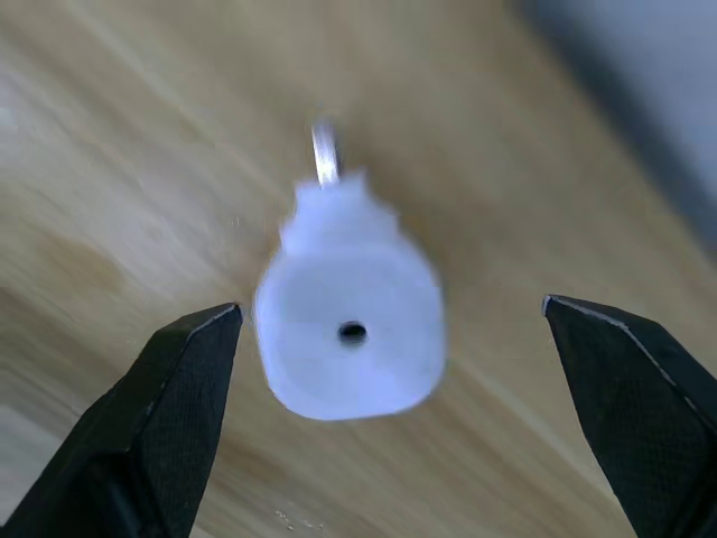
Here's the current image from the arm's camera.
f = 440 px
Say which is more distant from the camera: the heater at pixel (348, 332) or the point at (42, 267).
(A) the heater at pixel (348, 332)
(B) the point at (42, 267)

(B)

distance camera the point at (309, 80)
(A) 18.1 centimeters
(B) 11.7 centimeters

(B)

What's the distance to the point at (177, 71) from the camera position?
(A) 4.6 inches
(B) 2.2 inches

(A)

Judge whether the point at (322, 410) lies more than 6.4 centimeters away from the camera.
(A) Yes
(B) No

(A)

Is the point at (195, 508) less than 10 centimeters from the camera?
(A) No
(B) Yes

(B)

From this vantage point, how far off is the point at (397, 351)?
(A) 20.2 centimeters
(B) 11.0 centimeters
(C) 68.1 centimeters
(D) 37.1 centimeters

(B)

